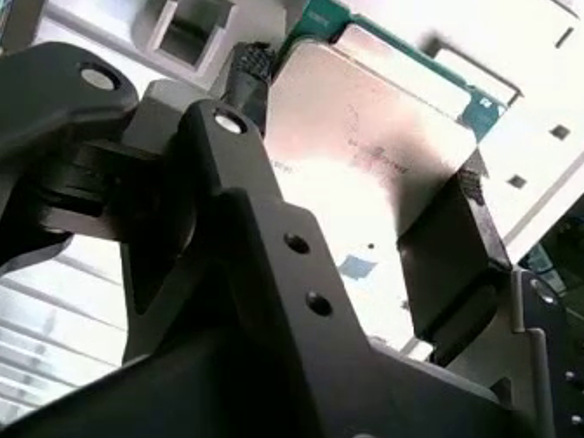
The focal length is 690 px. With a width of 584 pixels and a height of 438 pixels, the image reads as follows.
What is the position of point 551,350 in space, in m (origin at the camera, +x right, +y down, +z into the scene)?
(0.040, 0.020, 0.105)

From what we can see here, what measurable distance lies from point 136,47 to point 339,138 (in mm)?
269

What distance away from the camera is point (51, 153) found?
10.3cm

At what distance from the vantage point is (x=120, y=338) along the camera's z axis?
0.512 metres

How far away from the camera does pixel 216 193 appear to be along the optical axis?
0.318ft

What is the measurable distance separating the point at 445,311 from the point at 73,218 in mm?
75

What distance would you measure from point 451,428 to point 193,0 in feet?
1.016

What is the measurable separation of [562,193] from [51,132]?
1.315 ft

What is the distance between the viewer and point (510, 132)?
0.413 m

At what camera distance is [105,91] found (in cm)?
10.8

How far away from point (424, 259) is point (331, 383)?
84 millimetres

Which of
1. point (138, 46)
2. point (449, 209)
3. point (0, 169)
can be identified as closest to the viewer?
point (0, 169)

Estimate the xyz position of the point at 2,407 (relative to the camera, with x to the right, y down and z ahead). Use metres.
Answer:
(-0.237, 0.154, 0.555)

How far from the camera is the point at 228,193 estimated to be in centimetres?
9.5

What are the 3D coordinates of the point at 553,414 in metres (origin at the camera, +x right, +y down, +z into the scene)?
(0.035, 0.026, 0.090)

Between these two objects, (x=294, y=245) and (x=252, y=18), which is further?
(x=252, y=18)

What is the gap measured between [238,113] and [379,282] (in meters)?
0.374

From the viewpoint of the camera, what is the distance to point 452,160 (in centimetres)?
15.0

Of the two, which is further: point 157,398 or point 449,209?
point 449,209

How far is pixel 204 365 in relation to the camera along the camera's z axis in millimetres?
78

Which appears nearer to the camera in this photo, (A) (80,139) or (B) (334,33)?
(A) (80,139)

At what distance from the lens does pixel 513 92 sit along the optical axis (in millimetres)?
384

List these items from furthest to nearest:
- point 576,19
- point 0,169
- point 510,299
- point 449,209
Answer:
1. point 576,19
2. point 449,209
3. point 510,299
4. point 0,169
